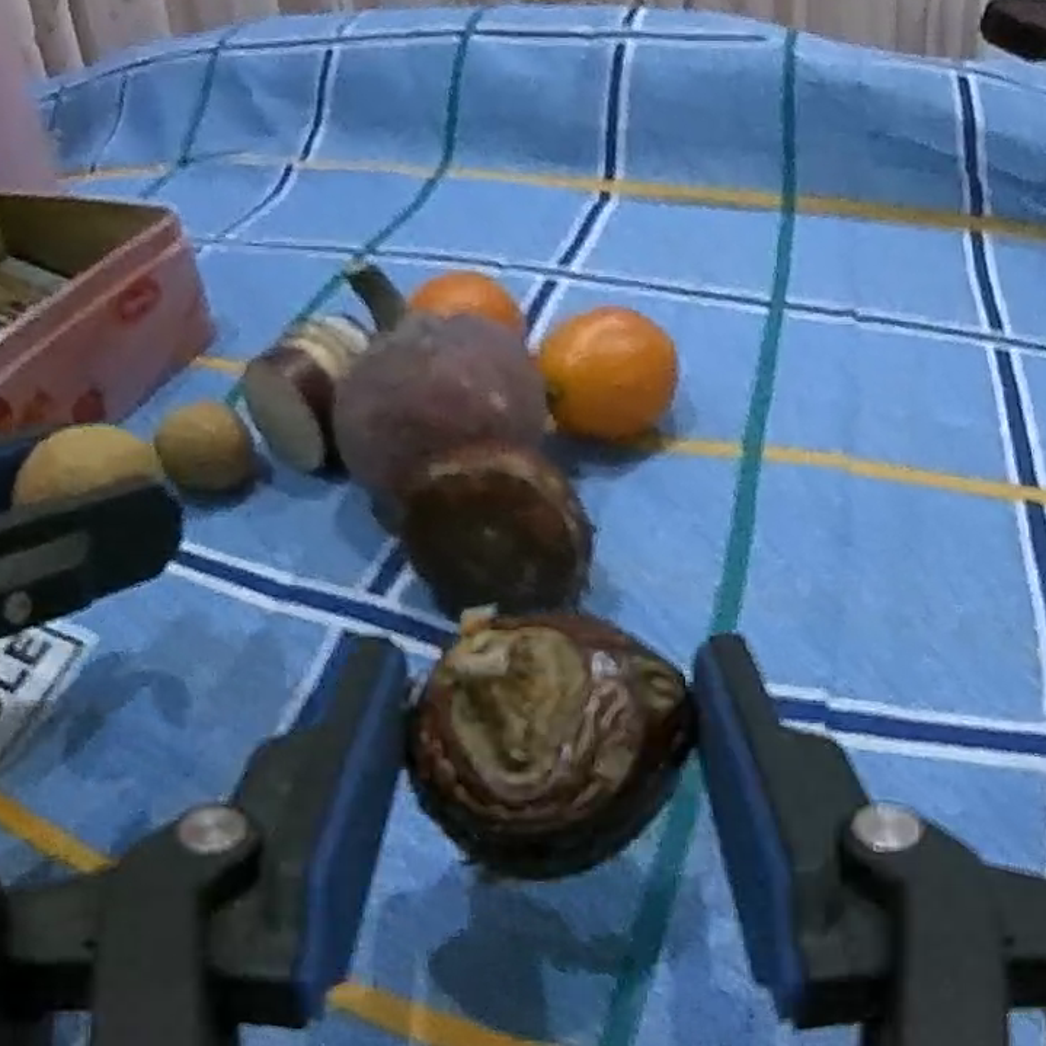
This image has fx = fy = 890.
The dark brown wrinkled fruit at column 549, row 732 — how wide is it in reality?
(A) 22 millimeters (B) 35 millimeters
B
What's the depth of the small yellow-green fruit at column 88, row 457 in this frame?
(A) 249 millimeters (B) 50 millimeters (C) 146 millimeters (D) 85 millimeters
C
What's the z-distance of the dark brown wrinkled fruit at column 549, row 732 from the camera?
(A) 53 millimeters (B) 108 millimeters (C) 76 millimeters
B
